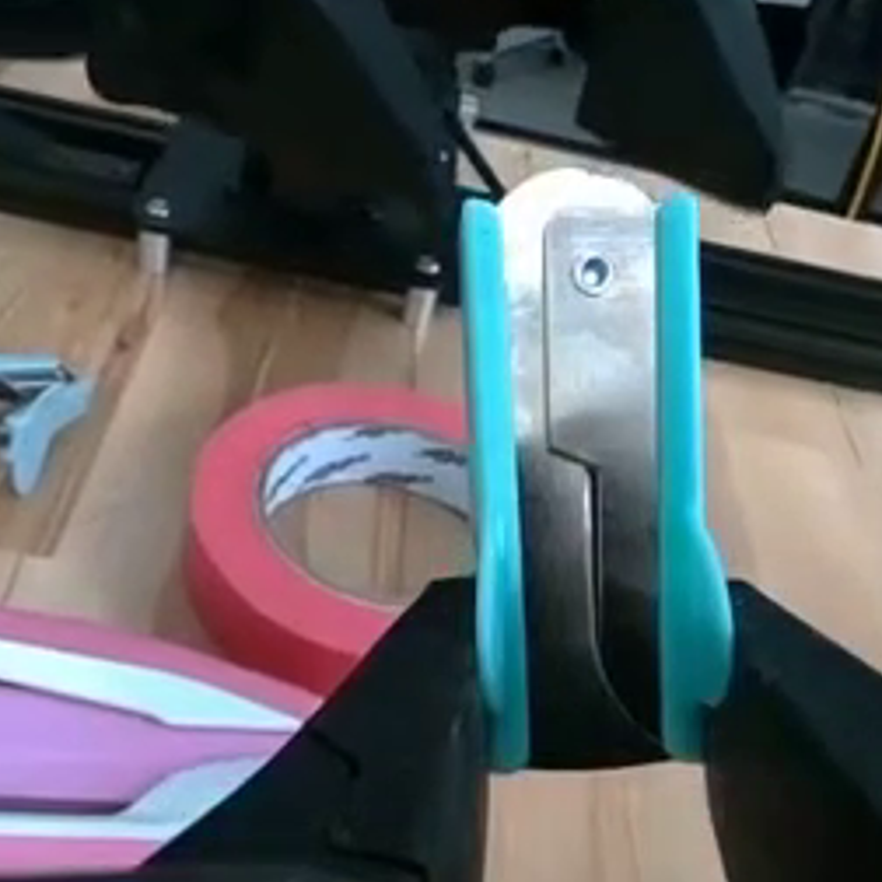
1. How wide does the hand have to open to take the teal-handled staple remover at [603, 617]? Use a full sentence.
The real-world width of the teal-handled staple remover at [603, 617] is close to 2.1 cm.
2. Quick one: depth of the teal-handled staple remover at [603, 617]? Use a full sentence.
Seen from the camera, the teal-handled staple remover at [603, 617] lies at a depth of 10.5 cm.
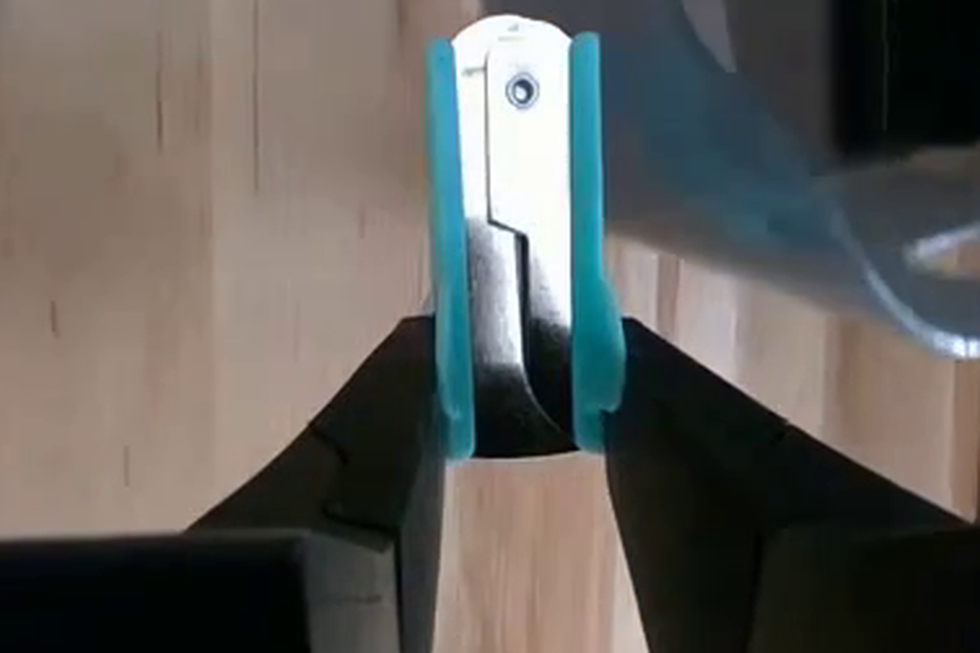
3. Quick one: depth of the teal-handled staple remover at [530, 338]? Use a full sentence.
Seen from the camera, the teal-handled staple remover at [530, 338] lies at a depth of 10.4 cm.
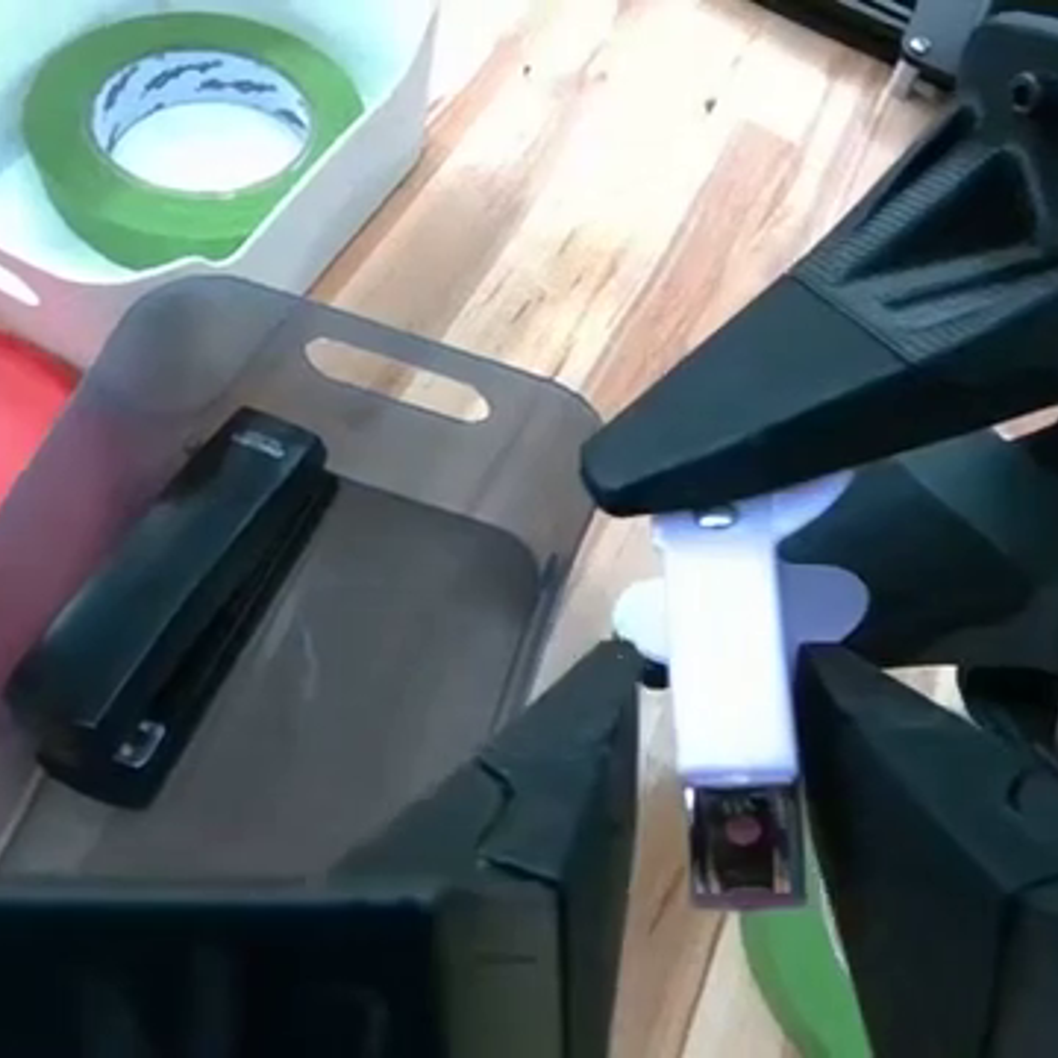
4. Quick one: depth of the black stapler at [124, 671]? Use a full sentence.
Seen from the camera, the black stapler at [124, 671] lies at a depth of 24.2 cm.
